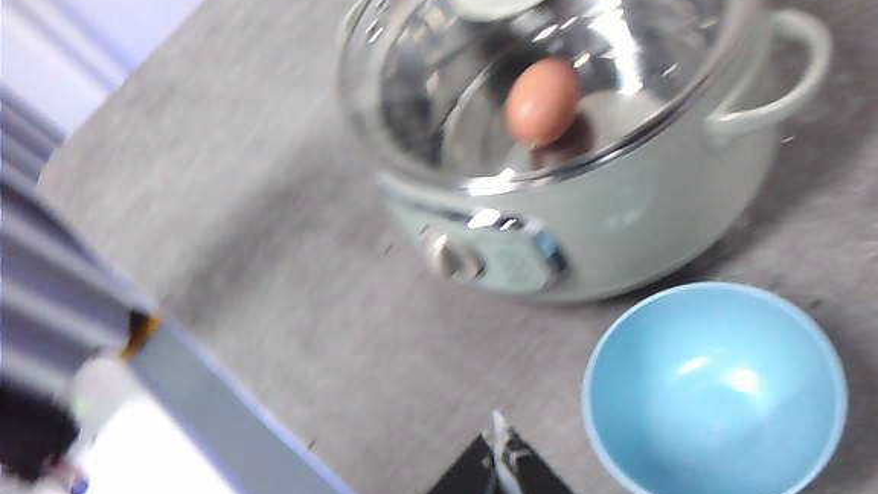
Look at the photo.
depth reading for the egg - 417 mm
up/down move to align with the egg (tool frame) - 43 mm up
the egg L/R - right
